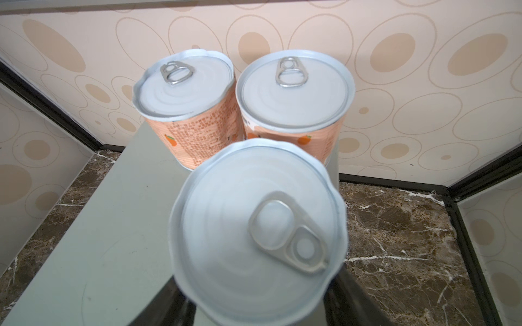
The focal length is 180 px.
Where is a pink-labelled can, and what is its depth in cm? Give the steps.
Pixel: (183, 99)
Opposite edges: (152, 128), (235, 80)
Size in the image = sqrt((235 - 152)^2 + (128 - 80)^2) = 96 px
Actual size ≈ 6.4 cm
Depth = focal length * actual size / size in the image = 180 * 6.4 / 96 = 12.0 cm
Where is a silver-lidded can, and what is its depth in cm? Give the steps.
Pixel: (258, 232)
Opposite edges: (168, 235), (346, 228)
Size in the image = sqrt((346 - 168)^2 + (235 - 228)^2) = 178 px
Actual size ≈ 6.9 cm
Depth = focal length * actual size / size in the image = 180 * 6.9 / 178 = 7.0 cm
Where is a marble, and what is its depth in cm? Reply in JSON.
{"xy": [102, 164], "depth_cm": 63.7}
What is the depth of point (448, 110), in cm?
34.5
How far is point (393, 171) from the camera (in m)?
0.51
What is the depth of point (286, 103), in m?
0.11
